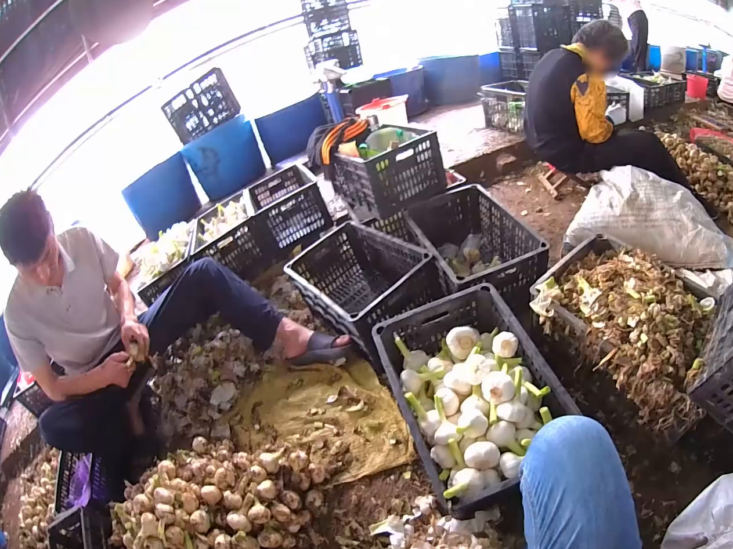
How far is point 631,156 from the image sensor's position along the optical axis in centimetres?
121.1

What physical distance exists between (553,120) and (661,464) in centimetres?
132.1

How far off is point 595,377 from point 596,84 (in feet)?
3.79

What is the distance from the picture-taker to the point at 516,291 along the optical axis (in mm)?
928

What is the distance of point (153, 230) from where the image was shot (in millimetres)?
2639

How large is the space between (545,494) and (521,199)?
1434 mm

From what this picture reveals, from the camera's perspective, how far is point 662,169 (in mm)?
1228

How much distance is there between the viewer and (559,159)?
1302mm

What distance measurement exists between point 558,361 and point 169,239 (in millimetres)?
1658

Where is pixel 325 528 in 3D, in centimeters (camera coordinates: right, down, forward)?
(-13.2, 60.6, 70.7)

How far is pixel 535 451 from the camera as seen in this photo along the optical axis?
0.41m

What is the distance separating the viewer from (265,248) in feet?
4.97

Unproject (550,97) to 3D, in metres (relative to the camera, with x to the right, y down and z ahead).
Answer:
(0.717, -0.764, 1.209)

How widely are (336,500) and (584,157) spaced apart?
1534mm

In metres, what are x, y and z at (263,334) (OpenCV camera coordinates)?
(-0.365, 0.200, 1.204)

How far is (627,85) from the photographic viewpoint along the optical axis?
1.93 m

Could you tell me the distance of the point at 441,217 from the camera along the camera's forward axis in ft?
4.13
